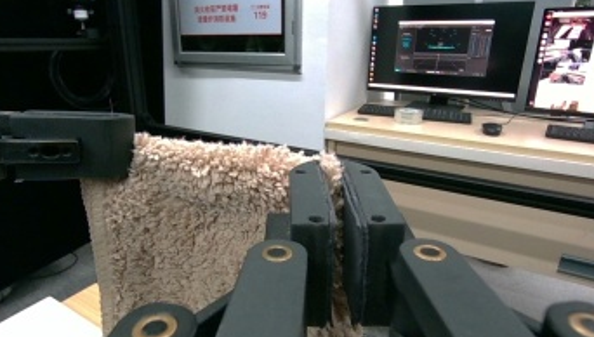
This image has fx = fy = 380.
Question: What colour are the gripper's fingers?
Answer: Black or dark grey.

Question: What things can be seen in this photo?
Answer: There are dark gripper parts, a fluffy cloth, a desk with two monitors and keyboards, and a framed sign on the wall.

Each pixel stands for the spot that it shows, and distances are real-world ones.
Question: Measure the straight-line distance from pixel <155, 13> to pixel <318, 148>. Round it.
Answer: 0.8 meters

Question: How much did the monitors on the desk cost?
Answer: The photo can't show what the monitors cost, so I can't tell.

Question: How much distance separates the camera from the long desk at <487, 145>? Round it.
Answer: 1.2 meters

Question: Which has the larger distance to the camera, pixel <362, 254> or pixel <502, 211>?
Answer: pixel <502, 211>

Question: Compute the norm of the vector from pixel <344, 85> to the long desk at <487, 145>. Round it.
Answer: 0.6 meters

